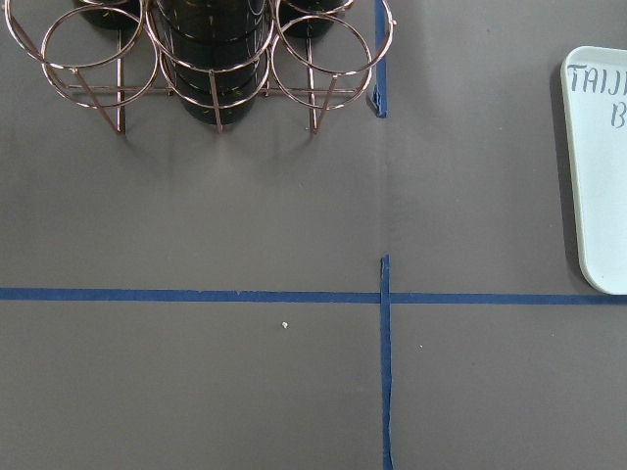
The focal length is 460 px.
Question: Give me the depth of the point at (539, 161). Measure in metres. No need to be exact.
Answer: About 0.47 m.

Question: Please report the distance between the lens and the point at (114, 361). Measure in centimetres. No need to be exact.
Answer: About 38 cm.

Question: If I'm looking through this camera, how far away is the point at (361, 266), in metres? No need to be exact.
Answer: About 0.42 m.

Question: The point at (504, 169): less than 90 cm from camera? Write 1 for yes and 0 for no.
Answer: 1

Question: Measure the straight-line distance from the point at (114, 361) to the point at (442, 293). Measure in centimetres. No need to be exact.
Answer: About 30 cm.

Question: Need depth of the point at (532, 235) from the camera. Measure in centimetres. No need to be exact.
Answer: About 46 cm.

